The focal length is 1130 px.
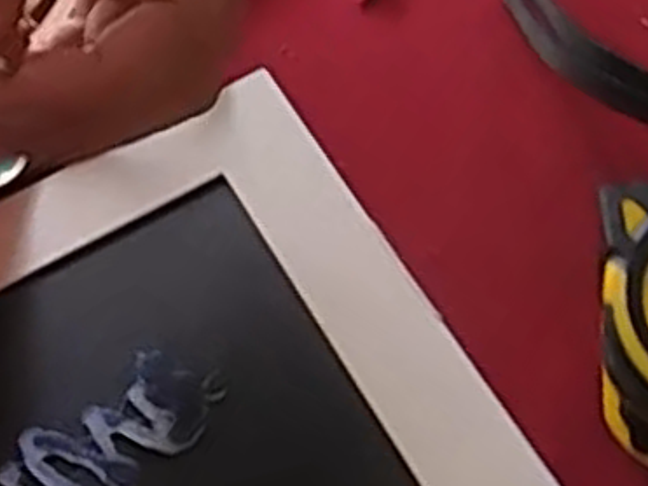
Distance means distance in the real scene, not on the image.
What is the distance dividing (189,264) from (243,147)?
0.118ft

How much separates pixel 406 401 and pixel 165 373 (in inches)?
2.30

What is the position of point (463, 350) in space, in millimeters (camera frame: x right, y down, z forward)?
(33, 25, 264)

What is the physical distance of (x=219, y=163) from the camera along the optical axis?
0.30m

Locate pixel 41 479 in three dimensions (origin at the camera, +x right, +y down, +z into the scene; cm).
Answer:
(-6.3, 5.3, 26.3)

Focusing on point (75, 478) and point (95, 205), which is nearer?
point (75, 478)

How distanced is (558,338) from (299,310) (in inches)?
2.46

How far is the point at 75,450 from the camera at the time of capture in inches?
10.48

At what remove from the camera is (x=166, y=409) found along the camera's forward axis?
0.27 meters

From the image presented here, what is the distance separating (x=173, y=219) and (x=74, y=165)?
1.31 inches

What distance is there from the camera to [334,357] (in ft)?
0.88

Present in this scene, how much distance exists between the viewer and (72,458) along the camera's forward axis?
0.869 feet

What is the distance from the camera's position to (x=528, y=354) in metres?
0.26

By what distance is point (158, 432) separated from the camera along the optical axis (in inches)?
10.43

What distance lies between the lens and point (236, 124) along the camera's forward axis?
1.011ft

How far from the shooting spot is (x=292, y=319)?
276 mm

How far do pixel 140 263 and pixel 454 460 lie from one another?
9.7 cm

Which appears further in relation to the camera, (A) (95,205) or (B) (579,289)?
(A) (95,205)

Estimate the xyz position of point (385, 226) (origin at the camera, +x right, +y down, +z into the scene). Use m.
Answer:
(0.016, -0.004, 0.287)

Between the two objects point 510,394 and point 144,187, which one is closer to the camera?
point 510,394

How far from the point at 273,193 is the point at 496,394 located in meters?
0.08
